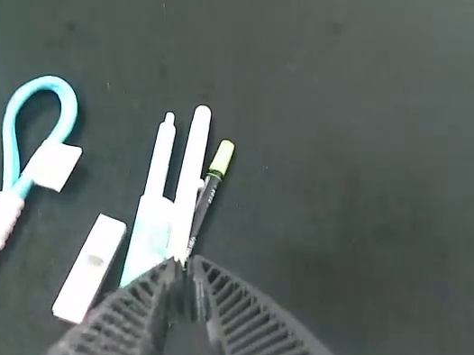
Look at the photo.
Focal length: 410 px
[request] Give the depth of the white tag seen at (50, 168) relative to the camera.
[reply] 9.5 in
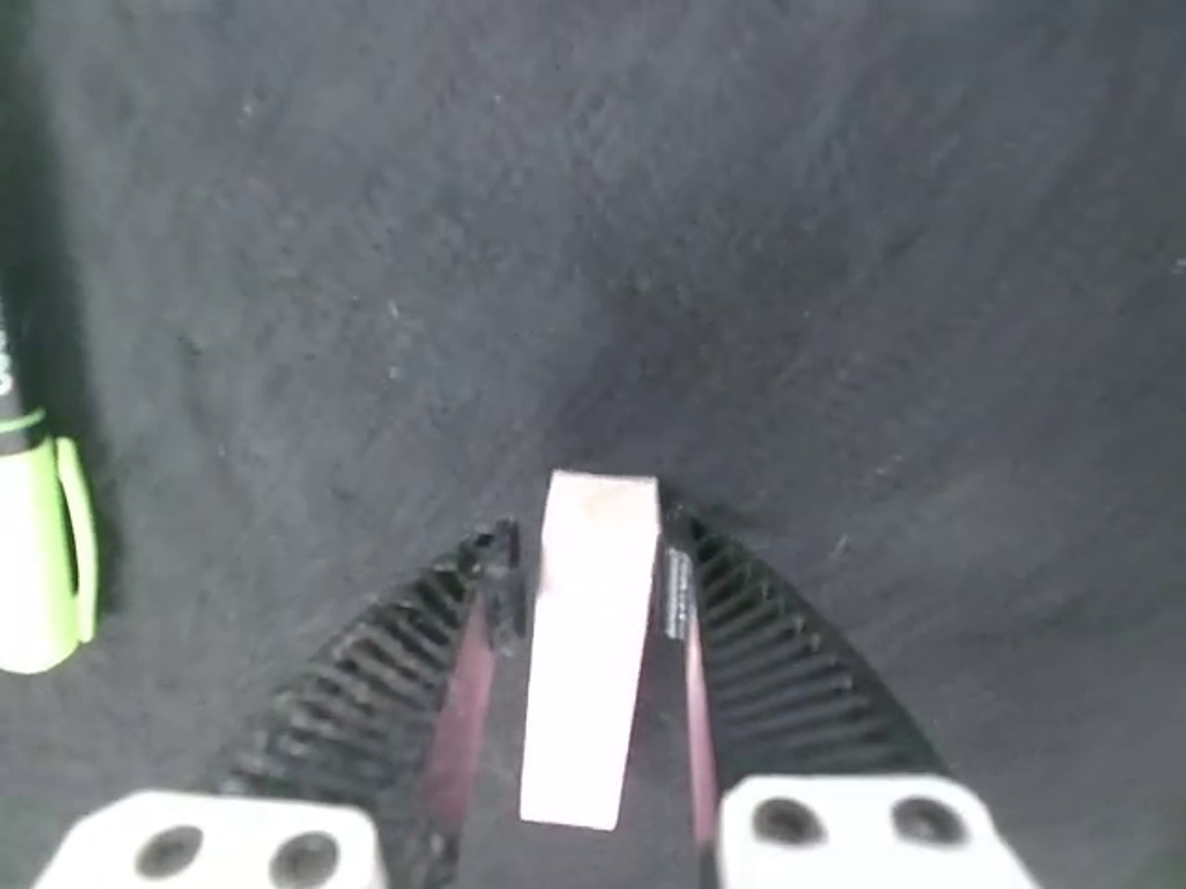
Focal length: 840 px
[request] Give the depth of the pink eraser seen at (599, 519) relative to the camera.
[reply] 4.5 in
